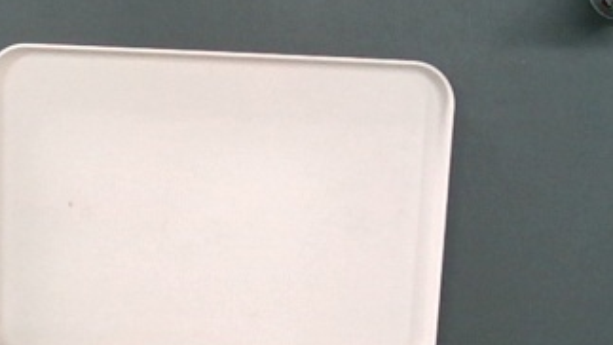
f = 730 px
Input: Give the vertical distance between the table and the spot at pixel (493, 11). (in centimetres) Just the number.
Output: 0.0
